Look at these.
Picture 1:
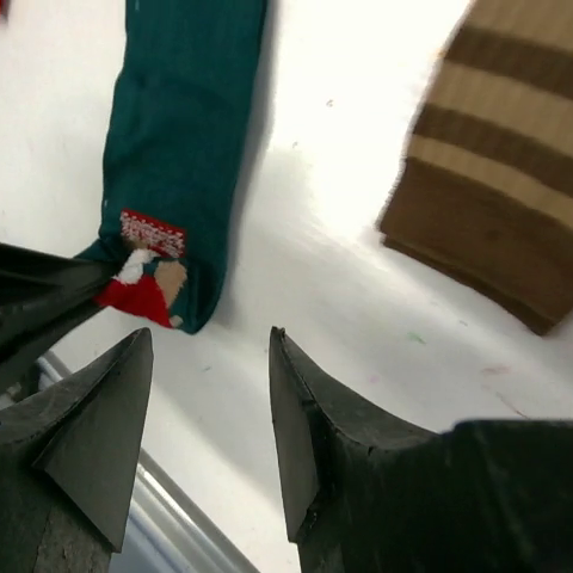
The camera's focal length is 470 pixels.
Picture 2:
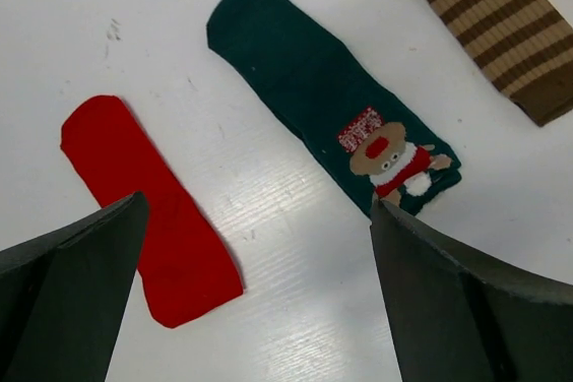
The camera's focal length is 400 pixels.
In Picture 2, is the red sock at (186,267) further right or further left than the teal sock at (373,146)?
left

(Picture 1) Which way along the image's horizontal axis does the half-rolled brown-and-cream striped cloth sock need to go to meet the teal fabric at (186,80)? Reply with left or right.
left

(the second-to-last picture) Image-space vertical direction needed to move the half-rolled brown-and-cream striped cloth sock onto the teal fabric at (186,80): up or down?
up

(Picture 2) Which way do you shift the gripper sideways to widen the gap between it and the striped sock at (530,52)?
left

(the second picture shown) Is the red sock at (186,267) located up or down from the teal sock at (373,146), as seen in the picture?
down

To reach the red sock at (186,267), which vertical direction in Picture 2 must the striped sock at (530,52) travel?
down

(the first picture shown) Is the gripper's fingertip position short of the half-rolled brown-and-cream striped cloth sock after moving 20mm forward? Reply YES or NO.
YES

